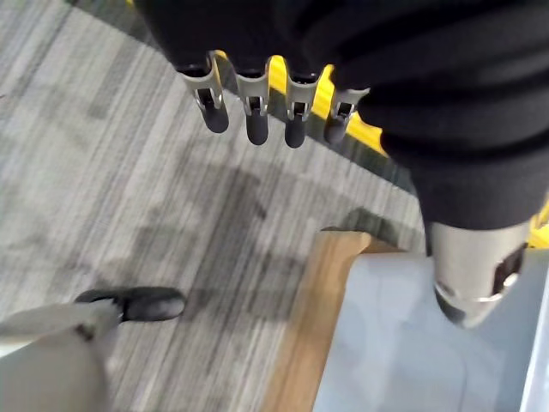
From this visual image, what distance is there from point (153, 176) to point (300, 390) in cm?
53.0

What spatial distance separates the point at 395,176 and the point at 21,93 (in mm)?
840

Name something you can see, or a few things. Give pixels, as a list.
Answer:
- grey floor [112, 171]

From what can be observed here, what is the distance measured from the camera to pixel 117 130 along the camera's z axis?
0.520 m

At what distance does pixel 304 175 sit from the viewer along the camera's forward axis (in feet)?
2.090

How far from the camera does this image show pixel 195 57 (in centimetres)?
9.5

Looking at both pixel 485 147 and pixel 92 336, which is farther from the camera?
pixel 92 336

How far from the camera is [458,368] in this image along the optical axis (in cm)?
27.1

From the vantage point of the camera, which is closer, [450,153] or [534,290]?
[450,153]

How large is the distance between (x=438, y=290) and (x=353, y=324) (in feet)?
1.026

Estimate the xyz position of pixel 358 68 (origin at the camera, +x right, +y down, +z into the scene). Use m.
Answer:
(0.020, -0.040, 0.068)

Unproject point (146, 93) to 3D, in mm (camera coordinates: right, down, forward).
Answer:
(-278, -265, 541)

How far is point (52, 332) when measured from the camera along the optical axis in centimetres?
21.2

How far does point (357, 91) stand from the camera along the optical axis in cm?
15.5

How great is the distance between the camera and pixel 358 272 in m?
0.484

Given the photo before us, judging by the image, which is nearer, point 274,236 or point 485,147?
point 485,147

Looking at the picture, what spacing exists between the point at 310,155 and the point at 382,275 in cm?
34.6

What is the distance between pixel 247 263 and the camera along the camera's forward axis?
1.903 feet
